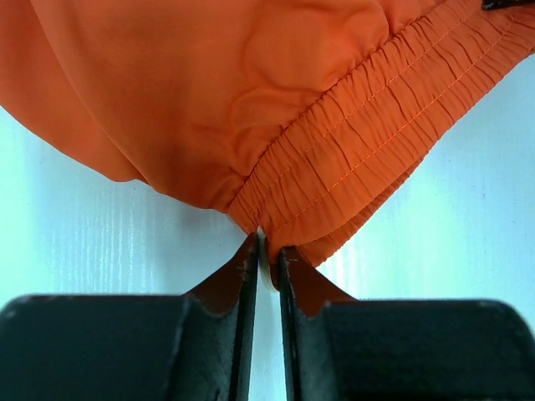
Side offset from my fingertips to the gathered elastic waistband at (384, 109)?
5.2 cm to the right
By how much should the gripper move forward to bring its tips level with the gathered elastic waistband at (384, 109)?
4.3 cm
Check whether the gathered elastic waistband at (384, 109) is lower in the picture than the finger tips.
no
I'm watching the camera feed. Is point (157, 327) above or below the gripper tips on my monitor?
below
